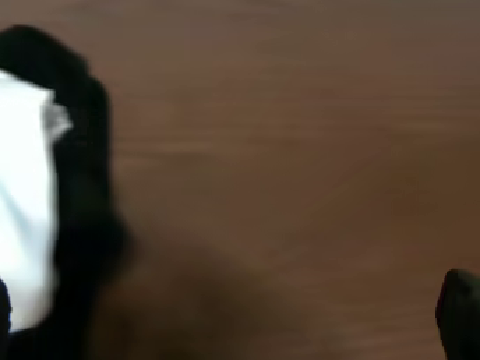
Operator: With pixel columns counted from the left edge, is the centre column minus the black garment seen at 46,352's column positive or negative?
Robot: Positive
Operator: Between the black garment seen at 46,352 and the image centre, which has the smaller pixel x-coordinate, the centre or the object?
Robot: The object
